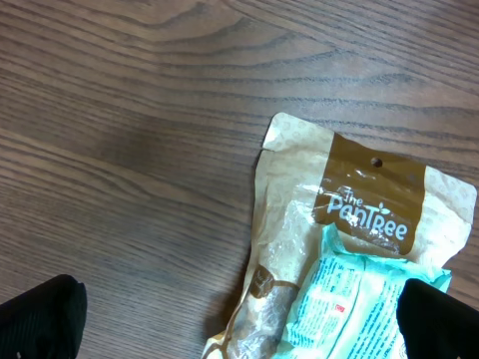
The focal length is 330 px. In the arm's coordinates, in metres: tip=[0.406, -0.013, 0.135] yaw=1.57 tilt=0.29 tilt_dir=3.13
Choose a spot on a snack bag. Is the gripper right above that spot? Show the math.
Snack bag: at (397, 207)
Going straight down, the gripper lands at: (234, 194)
Error right in the image ≈ 0.106 m
Error up in the image ≈ -0.002 m
Image right, in the arm's axes = (cos(yaw), sin(yaw)) = (cos(1.57), sin(1.57)) = (0.001, 1.000)
Image up, in the arm's axes = (-sin(yaw), cos(yaw)) = (-1.000, 0.001)
Move = error right · image right + error up · image up = 0.106 · (0.001, 1.000) + (-0.002) · (-1.000, 0.001) = (0.002, 0.106) m
Target = tip + move = (0.406, -0.013) + (0.002, 0.106) = (0.408, 0.093) m
Length of the move = √(0.002² + 0.106²) = 0.106 m
Lined up (within 0.02 m)? 0.106 ≥ 0.02, so no
